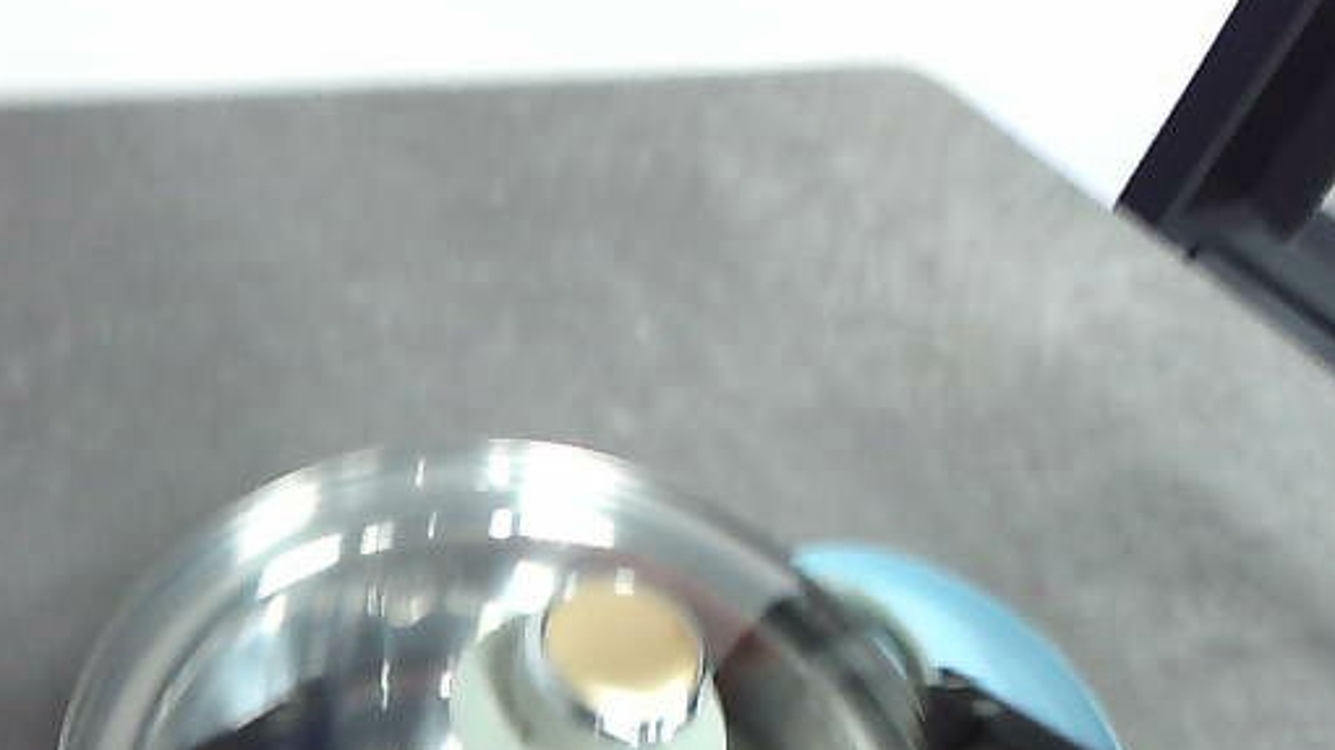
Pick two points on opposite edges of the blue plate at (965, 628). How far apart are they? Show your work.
Real span ≈ 15.6 cm
Opposite edges: (816, 547), (1102, 710)
Span in the image = sqrt((1102 - 816)^2 + (710 - 547)^2) = 329 px
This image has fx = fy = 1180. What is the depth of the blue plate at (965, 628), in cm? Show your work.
Depth = focal length * real span / span in the image = 1180 * 15.6 / 329 = 56.0 cm
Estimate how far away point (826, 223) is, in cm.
88.9
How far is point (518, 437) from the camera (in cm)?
61.9
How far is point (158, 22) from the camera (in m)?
0.710
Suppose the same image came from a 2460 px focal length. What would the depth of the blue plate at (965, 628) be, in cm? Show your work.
Depth = focal length * real span / span in the image = 2460 * 15.6 / 329 = 116.6 cm
